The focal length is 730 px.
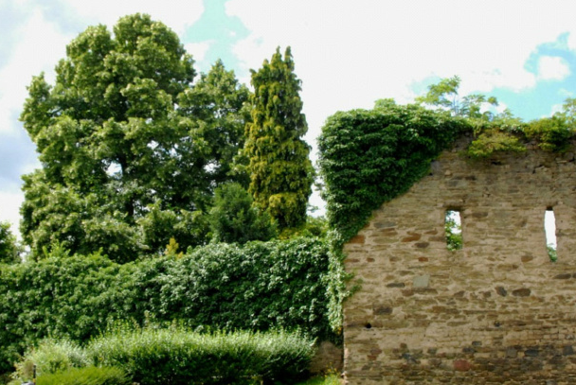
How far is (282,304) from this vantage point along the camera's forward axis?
1797 cm

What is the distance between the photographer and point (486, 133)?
16.0 metres

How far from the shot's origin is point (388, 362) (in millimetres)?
15257

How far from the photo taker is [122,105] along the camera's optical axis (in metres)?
30.3

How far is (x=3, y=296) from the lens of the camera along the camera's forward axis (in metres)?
21.5

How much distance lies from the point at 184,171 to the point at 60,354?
1333cm

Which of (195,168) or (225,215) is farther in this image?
(195,168)

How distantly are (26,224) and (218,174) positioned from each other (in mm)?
8117

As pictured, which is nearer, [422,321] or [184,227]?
[422,321]

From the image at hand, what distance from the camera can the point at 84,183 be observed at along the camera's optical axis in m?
28.5

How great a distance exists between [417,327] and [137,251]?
1446 centimetres

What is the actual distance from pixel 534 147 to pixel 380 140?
10.9 ft

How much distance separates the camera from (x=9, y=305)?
70.4ft

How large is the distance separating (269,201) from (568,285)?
1222 centimetres

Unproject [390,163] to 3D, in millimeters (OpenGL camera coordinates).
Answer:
(2192, 628, -15828)

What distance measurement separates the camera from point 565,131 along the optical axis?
52.5 ft

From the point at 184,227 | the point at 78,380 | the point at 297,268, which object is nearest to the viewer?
the point at 78,380

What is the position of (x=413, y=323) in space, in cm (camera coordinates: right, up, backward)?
(262, -274, -1544)

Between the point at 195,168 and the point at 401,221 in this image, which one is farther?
the point at 195,168

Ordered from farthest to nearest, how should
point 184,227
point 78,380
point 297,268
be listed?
1. point 184,227
2. point 297,268
3. point 78,380

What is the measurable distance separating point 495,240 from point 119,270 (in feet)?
34.2

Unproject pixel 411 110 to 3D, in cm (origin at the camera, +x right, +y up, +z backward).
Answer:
(269, 180, -1622)

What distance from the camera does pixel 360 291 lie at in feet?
51.2
